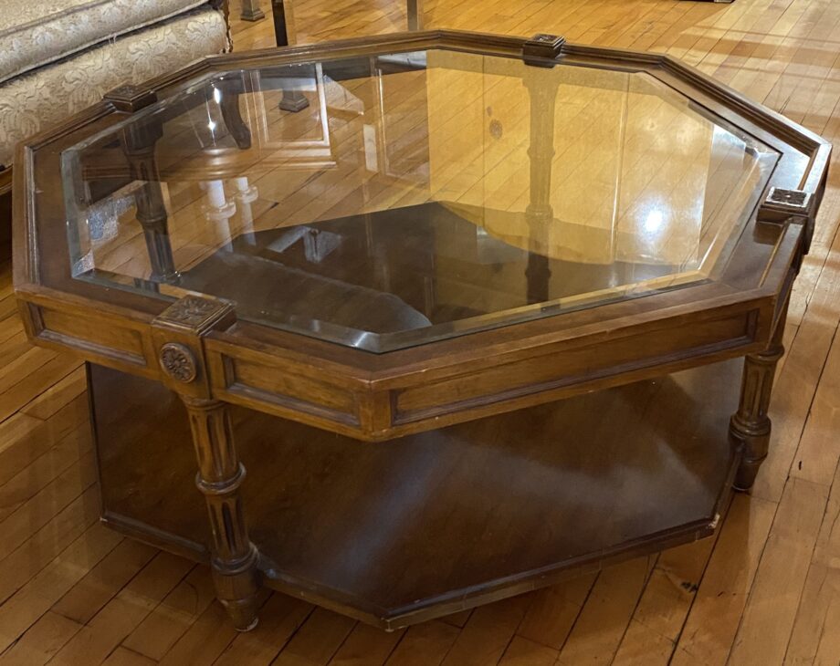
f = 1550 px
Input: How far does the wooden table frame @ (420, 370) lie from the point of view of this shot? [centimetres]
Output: 155.8
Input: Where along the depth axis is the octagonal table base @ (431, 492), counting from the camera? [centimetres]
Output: 193.5
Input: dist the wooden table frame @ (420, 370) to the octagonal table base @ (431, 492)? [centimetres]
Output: 41.1
